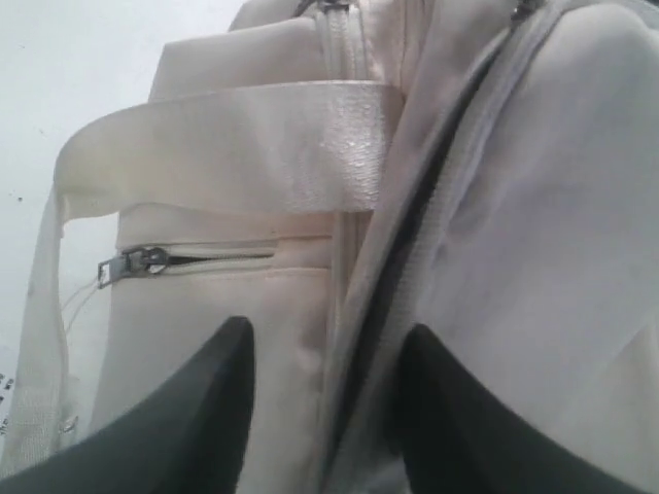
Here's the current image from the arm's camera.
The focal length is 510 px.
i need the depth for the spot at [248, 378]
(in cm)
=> About 10.8 cm
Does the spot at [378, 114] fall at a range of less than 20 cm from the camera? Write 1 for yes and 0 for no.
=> 1
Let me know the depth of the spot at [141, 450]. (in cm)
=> About 6.6 cm
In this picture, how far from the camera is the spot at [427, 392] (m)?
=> About 0.092 m
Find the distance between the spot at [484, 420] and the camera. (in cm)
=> About 7.9 cm
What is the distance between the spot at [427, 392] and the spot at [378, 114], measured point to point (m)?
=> About 0.066 m
